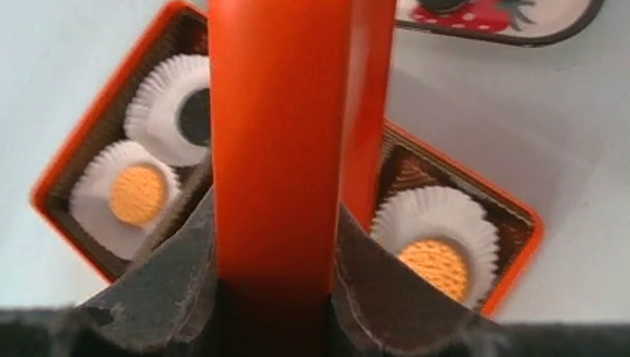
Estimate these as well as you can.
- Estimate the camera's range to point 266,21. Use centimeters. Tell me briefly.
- The z-distance from the camera to point 266,21 is 6.7 centimeters.
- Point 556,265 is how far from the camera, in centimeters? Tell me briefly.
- The estimated depth of point 556,265 from the camera is 41.3 centimeters.
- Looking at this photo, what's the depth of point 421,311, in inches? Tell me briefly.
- In camera coordinates, point 421,311 has a depth of 3.1 inches.
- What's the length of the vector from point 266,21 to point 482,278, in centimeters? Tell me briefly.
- Taking depth into account, point 266,21 and point 482,278 are 36.1 centimeters apart.
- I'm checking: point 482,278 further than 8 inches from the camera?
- Yes.
